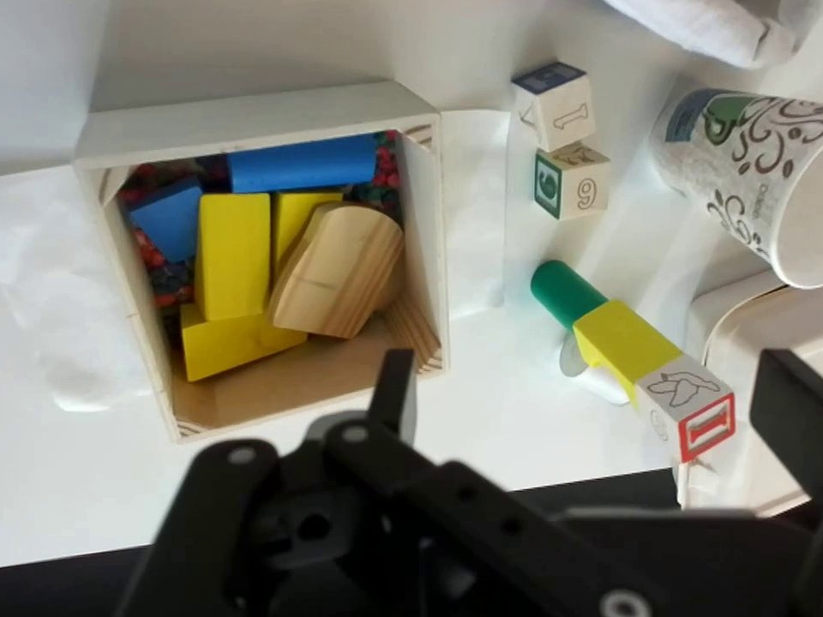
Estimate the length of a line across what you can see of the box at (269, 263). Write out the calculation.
Actual size ≈ 14.1 cm
Edge pixels: (252, 96), (286, 412)
Size in pixels = √((286 - 252)² + (412 - 96)²) = 318 px
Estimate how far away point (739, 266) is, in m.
0.457
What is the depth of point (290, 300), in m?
0.294
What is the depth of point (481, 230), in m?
0.356
